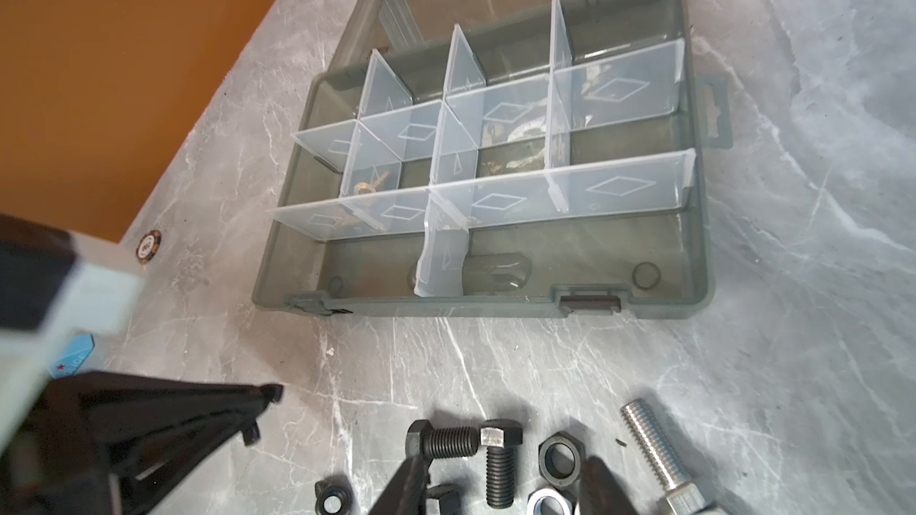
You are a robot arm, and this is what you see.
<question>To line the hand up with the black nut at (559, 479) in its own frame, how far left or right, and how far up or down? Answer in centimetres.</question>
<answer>The gripper should go 3.2 centimetres right and 9.5 centimetres down.</answer>
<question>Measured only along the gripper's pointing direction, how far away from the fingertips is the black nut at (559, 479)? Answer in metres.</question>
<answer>0.065 metres along the approach axis.</answer>
